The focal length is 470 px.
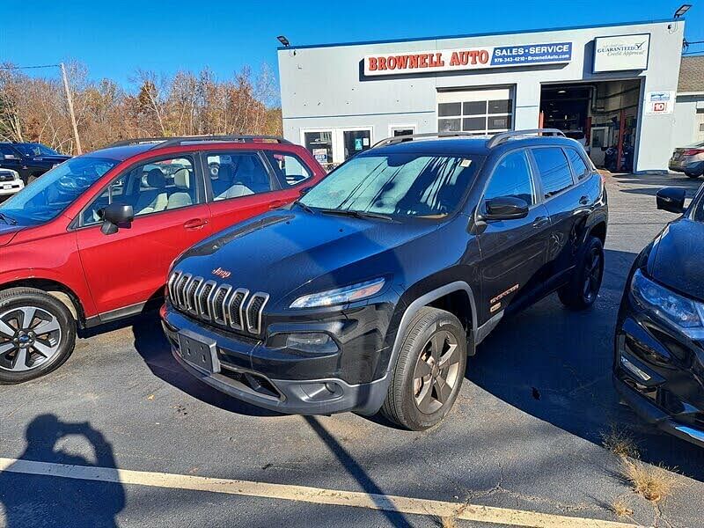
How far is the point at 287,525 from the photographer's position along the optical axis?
2.24 metres

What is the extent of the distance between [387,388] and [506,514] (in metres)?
0.82

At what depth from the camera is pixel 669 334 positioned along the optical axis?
89.0 inches

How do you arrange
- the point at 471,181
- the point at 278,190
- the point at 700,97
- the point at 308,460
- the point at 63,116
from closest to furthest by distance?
the point at 308,460
the point at 471,181
the point at 278,190
the point at 700,97
the point at 63,116

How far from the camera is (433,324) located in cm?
275

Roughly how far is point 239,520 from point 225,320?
1001 mm

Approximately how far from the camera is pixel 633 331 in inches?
97.1

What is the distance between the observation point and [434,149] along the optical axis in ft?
12.4

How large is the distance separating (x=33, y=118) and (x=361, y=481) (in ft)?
130

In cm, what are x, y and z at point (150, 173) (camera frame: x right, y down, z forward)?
(-190, -85, 444)

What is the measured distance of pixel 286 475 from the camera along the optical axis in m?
2.60

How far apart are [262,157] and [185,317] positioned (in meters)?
2.85

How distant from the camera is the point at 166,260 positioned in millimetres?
4242

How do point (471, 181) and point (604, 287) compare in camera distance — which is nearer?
point (471, 181)

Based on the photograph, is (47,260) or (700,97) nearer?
(47,260)

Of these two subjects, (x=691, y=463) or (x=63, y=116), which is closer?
(x=691, y=463)

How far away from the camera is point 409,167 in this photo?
12.1 ft

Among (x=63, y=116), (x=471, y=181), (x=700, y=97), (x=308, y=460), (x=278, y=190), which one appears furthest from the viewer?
(x=63, y=116)

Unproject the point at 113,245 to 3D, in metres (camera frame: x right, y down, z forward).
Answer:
(-1.98, -0.16, 3.90)

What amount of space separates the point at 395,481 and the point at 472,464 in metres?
0.47

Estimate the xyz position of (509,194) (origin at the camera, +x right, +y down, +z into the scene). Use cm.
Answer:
(121, -53, 358)

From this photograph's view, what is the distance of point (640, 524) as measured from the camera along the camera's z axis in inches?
86.3

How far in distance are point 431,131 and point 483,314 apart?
18.0 m
